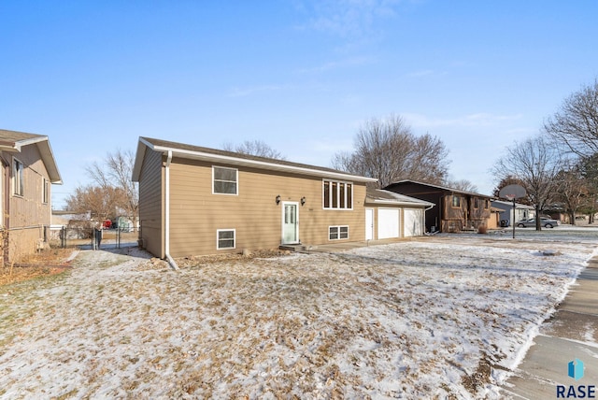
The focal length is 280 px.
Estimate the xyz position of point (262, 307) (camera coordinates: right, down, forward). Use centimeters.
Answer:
(-62, 180, 465)

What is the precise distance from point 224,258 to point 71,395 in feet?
23.1

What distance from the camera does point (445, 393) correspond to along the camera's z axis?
8.42 ft

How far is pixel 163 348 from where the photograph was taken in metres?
3.35

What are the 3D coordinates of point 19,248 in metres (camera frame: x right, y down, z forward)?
(-8.60, 1.48, 8.58)

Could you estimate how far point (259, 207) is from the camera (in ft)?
36.6

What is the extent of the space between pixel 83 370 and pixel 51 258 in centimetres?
885

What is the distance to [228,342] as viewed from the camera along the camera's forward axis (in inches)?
137

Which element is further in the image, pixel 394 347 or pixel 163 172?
pixel 163 172

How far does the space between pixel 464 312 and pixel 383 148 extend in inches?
1110

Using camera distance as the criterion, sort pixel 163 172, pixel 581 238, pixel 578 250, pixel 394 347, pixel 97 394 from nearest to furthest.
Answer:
pixel 97 394 < pixel 394 347 < pixel 163 172 < pixel 578 250 < pixel 581 238

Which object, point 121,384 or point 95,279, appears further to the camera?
point 95,279

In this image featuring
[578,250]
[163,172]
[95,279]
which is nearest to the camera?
[95,279]

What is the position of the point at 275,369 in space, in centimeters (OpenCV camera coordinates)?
(-25, 177, 291)

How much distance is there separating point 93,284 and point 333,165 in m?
32.7

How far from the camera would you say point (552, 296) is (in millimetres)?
5605

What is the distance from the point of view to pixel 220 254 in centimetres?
1002

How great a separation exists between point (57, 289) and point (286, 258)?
238 inches

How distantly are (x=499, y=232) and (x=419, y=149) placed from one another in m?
11.6

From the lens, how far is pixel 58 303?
193 inches

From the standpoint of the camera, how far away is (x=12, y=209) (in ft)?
26.8

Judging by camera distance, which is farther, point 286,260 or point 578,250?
point 578,250

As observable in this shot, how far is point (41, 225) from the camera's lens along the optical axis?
12258 millimetres
